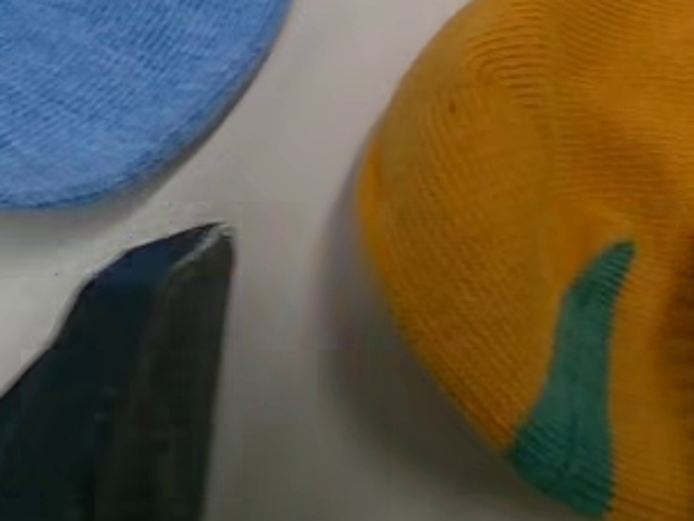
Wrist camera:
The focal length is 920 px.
Query: From where this photo was taken, how far away is the surface at (674, 35)?
Result: 10.5 cm
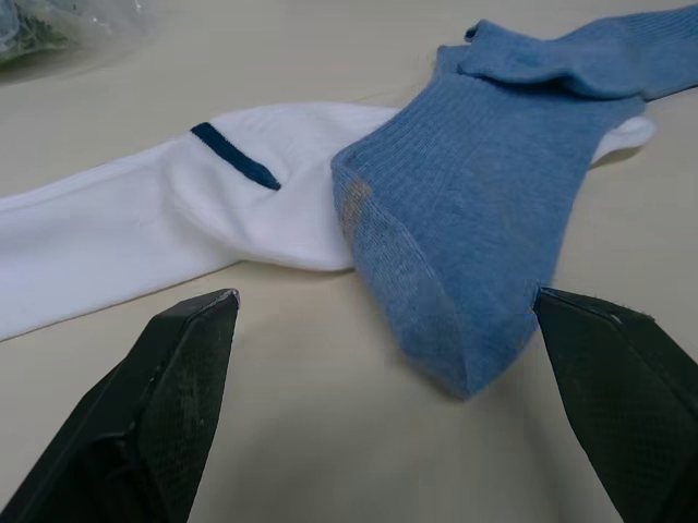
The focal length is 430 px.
Query: From where this photo was taken, how far away is the surface at (630, 60)?
Result: 22.2 cm
